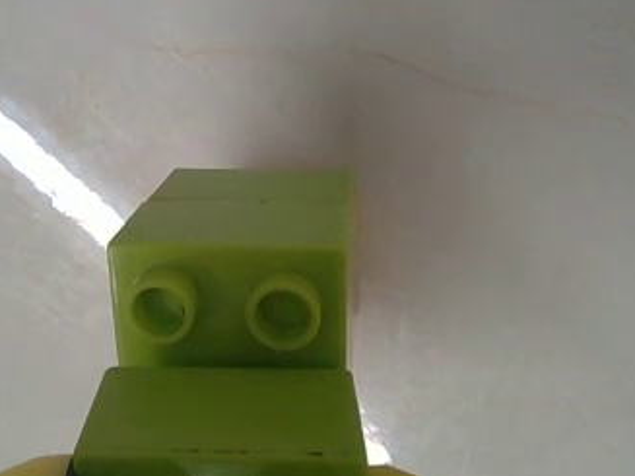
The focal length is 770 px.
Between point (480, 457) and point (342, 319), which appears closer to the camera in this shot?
point (342, 319)

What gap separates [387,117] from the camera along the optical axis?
6.58 inches

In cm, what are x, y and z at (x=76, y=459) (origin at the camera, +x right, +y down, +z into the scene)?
(-2.7, 2.5, 8.3)

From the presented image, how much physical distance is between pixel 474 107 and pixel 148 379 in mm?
98

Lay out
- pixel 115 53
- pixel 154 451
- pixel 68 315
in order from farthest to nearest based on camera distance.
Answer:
pixel 68 315 > pixel 115 53 > pixel 154 451

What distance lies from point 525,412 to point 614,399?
20 mm

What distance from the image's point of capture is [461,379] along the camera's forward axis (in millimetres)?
188

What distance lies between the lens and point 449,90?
0.164 meters

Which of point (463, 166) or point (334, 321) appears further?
point (463, 166)

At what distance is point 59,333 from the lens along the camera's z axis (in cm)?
19.2

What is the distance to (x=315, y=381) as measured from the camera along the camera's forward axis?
98 millimetres

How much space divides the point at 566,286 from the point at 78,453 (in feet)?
0.411

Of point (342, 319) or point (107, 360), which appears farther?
point (107, 360)

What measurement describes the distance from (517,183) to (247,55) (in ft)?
0.210

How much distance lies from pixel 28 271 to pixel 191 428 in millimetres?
116

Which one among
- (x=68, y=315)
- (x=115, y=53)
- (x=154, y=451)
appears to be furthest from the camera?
(x=68, y=315)

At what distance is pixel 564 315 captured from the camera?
180 millimetres

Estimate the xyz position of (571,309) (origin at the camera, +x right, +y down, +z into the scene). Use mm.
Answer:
(56, 16, 179)

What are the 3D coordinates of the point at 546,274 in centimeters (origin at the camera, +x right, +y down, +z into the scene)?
(5.0, 0.8, 17.7)

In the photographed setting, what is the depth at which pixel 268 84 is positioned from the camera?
166 mm

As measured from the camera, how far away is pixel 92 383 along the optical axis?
19.7cm

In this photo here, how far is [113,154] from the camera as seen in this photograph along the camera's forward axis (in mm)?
174
